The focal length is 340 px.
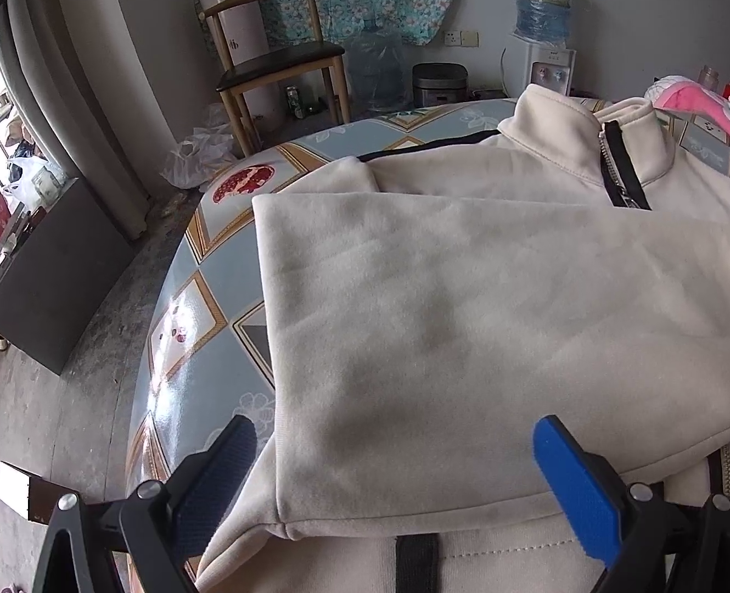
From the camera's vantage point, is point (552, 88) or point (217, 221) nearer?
point (217, 221)

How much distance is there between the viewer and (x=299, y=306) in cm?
16.3

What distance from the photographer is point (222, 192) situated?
285mm

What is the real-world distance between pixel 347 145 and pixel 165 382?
0.795ft

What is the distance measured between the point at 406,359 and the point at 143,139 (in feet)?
4.975

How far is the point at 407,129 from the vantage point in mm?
289

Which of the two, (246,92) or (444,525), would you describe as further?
(246,92)

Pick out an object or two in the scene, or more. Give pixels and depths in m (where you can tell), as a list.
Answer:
- dark cabinet (55,275)
- wooden chair (275,67): 0.829 m
- cream zip-up jacket (473,298): 0.153 m
- patterned table (208,298): 0.204 m

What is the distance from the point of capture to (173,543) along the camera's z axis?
52 mm

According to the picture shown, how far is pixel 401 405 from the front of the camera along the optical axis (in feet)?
0.407

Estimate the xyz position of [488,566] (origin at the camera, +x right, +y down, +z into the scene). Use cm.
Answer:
(4.4, 9.9, 8.9)

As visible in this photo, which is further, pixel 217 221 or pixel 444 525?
pixel 217 221

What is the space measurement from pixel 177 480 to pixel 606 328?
175 mm

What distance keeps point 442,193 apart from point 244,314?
0.146 m

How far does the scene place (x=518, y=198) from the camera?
20.3 cm

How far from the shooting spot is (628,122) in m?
0.181

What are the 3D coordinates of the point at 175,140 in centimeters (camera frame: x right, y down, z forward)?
(-77.3, -64.2, 111.0)

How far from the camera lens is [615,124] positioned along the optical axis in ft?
0.609
